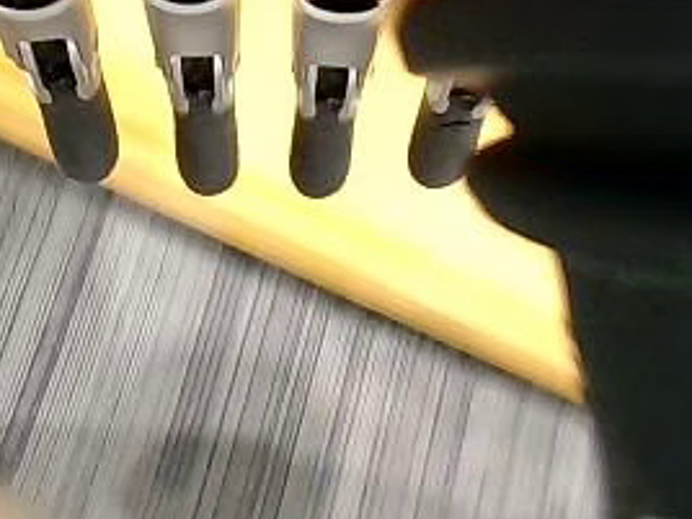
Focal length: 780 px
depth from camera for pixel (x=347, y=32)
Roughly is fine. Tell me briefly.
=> Along the camera's viewing axis, pixel (x=347, y=32) is 0.13 m out.
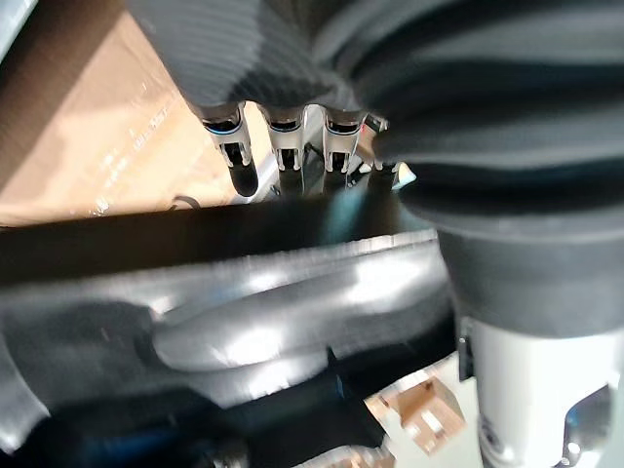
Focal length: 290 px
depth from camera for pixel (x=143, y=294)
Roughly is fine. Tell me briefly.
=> Along the camera's viewing axis, pixel (x=143, y=294) is 0.09 m out.
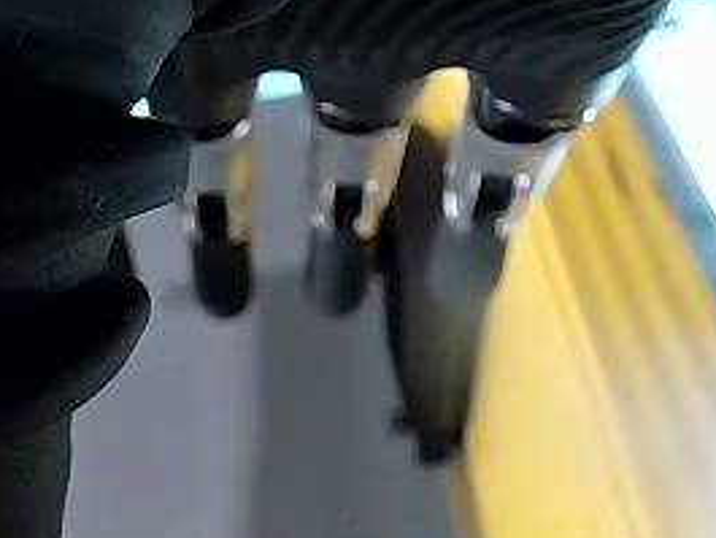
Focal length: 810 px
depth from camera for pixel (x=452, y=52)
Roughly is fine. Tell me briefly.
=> Along the camera's viewing axis, pixel (x=452, y=52) is 0.12 m out.
